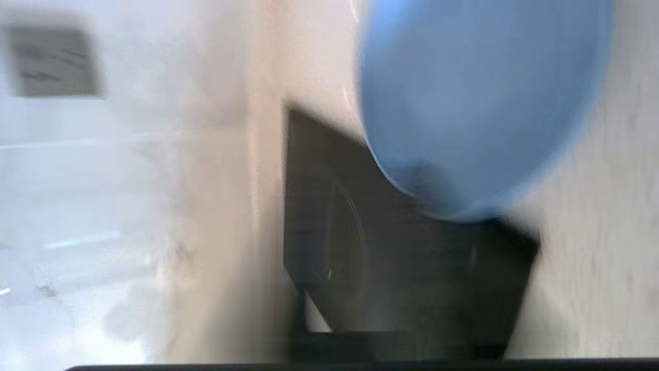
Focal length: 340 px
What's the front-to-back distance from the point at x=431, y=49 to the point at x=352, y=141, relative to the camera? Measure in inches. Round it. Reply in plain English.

Along the optical axis, the point at x=352, y=141 is offset behind the point at x=431, y=49 by 5 inches.

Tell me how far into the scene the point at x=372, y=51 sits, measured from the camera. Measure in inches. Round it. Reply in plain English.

The distance between the lens and the point at x=372, y=51 is 12 inches.

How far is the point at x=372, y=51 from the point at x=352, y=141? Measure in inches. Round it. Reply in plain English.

Between the point at x=372, y=51 and the point at x=352, y=141, the distance is 5 inches.

